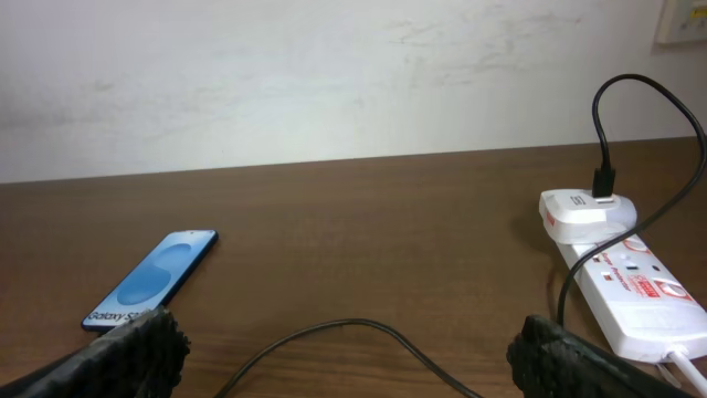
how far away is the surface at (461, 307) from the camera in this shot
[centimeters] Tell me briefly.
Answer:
About 31.3 cm.
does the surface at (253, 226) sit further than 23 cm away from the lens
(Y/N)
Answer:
Y.
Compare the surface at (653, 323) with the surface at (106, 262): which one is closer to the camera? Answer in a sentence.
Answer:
That would be the surface at (653, 323).
